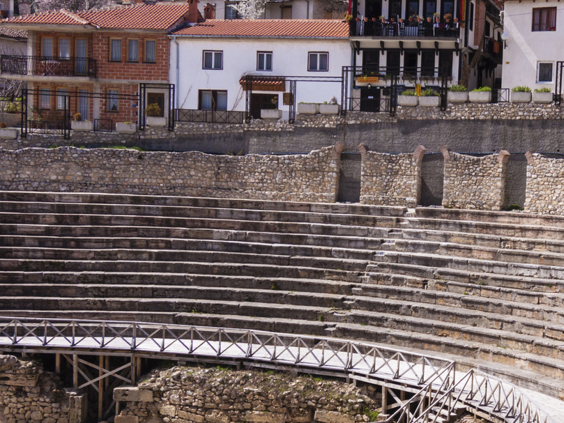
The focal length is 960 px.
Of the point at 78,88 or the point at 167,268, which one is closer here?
the point at 167,268

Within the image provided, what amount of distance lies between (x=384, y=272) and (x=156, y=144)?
43.9 feet

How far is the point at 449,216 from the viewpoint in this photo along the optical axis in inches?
1056

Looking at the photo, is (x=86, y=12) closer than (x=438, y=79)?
No

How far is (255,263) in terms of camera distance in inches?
1033

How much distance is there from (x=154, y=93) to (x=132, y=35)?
2541mm

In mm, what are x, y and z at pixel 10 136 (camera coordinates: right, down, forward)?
(-9696, -2665, 36960)

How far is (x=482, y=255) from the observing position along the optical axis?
24.0 metres

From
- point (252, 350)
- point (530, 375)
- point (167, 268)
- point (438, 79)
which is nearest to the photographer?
point (530, 375)

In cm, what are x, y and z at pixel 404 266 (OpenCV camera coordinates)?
(316, 142, 2460)

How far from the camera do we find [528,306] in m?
20.8

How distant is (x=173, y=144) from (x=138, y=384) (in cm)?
1389

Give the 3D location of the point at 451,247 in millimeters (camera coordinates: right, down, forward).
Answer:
(4461, 932, 24919)

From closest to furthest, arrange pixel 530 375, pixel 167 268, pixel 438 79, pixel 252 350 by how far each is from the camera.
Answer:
1. pixel 530 375
2. pixel 252 350
3. pixel 167 268
4. pixel 438 79

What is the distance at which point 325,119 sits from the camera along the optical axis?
1336 inches

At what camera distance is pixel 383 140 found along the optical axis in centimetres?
3179

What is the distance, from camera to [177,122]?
37669 millimetres

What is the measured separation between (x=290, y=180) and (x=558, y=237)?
33.0 feet

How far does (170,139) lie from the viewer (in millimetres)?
35162

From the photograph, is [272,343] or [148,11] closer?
[272,343]

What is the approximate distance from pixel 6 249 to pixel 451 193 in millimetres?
12541

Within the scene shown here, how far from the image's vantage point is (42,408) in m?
23.5

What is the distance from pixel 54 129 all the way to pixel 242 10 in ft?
62.7
